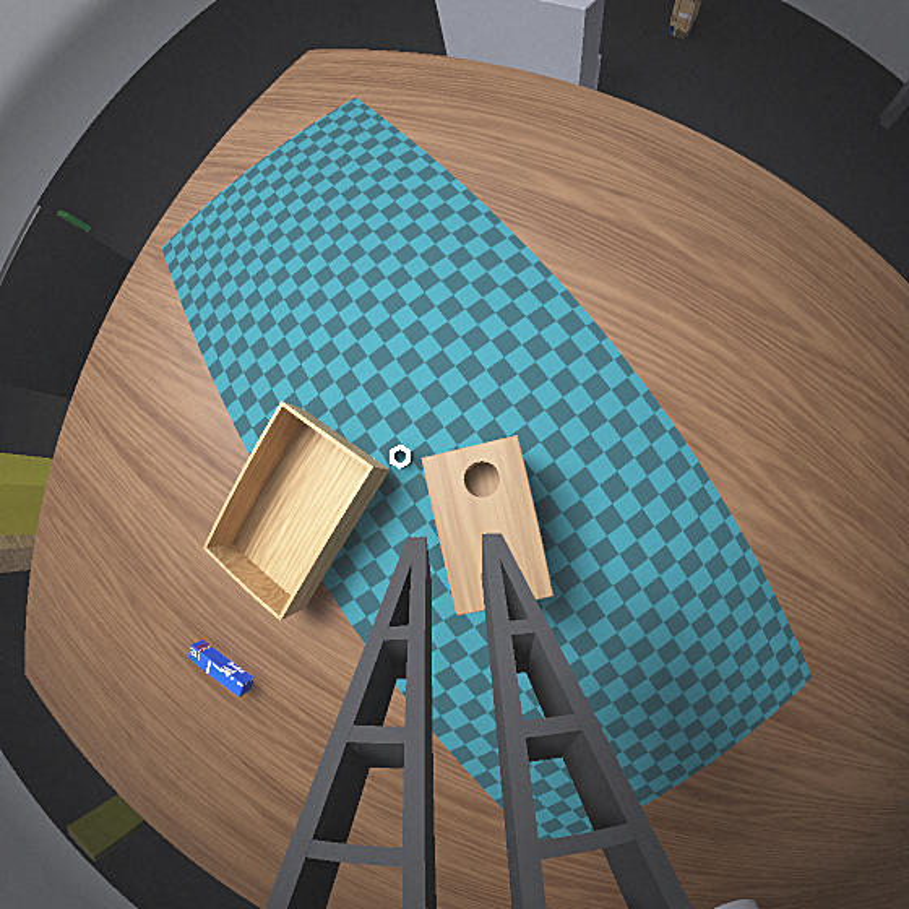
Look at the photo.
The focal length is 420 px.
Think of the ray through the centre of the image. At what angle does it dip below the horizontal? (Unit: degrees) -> 81 deg
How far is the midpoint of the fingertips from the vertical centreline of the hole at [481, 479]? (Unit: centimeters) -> 2.3 cm
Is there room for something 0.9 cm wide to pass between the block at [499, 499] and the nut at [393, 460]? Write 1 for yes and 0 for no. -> 1
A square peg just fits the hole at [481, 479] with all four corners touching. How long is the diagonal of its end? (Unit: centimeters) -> 1.7 cm
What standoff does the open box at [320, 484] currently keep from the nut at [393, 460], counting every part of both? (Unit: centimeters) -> 0.4 cm
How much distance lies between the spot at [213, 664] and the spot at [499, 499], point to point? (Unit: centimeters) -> 25.1 cm
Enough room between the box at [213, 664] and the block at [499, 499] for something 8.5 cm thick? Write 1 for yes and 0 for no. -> 1
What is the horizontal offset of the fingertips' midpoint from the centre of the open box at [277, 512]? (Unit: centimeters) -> 12.4 cm
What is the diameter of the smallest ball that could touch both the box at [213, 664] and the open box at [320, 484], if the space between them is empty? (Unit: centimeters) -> 8.0 cm
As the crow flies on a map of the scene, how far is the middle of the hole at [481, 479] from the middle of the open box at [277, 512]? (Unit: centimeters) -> 12.6 cm
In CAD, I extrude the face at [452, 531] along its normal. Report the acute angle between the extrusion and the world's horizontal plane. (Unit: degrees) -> 90 deg
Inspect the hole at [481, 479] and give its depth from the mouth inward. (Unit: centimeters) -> 1.3 cm
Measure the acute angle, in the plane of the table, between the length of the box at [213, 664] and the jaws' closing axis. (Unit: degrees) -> 27 deg
